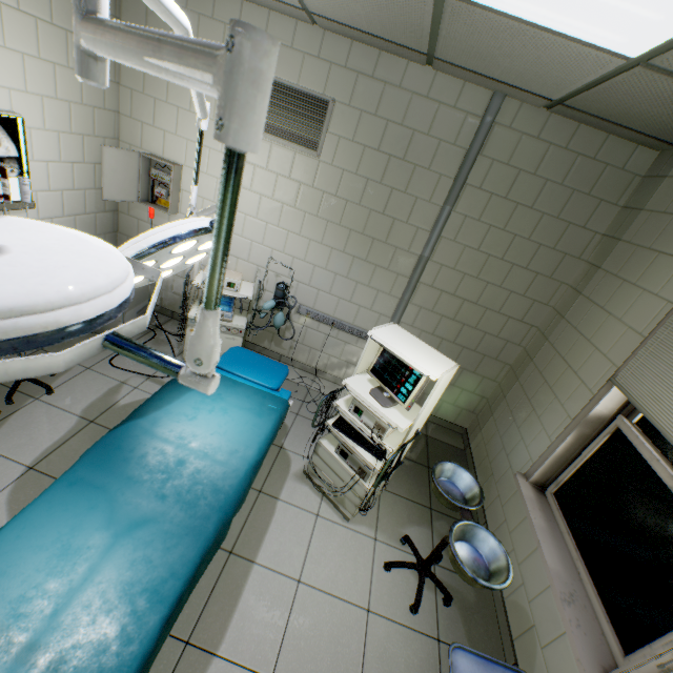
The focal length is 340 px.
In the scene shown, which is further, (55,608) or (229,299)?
(229,299)

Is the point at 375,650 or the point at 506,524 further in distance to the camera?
the point at 506,524

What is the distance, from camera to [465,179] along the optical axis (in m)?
3.04

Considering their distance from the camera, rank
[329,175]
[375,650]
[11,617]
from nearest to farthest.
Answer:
[11,617], [375,650], [329,175]

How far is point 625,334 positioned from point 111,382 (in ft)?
13.9

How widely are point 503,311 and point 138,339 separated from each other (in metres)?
4.01

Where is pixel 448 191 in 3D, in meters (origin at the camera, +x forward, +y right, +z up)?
(3.15, 1.05, 1.35)

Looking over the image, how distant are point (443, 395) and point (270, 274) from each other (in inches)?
98.7

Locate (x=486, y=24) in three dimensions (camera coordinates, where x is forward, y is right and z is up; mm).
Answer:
(1786, 795, 1655)

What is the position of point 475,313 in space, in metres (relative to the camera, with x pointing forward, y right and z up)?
(3.58, 1.48, 0.24)

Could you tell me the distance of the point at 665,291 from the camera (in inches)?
85.7

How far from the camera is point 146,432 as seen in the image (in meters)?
1.83

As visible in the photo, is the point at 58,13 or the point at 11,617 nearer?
the point at 11,617

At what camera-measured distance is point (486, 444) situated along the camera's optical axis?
3604 mm

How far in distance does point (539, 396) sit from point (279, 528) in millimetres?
2479

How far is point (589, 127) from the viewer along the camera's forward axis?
109 inches

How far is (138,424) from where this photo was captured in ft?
6.10

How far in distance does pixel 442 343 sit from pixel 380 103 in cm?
243

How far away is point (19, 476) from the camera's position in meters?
2.26

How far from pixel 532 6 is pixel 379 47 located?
5.38ft

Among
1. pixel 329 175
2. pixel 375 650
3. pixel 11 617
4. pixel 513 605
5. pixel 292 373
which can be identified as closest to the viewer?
pixel 11 617

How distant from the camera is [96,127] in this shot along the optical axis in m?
3.26

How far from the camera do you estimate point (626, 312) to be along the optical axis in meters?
2.43
